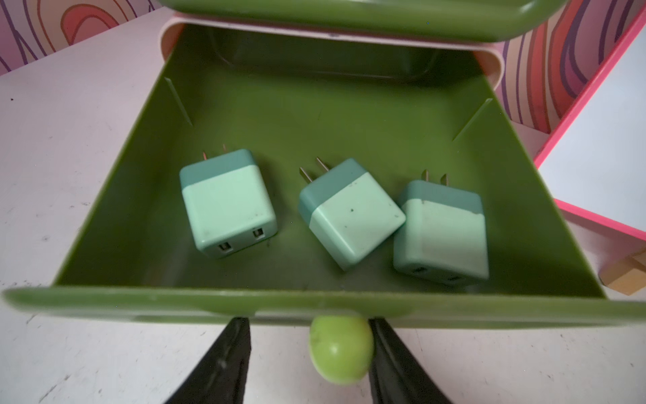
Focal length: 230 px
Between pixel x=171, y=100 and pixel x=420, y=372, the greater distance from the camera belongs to pixel x=171, y=100.
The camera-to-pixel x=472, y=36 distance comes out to 11 centimetres.
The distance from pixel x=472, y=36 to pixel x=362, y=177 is 8 centimetres.
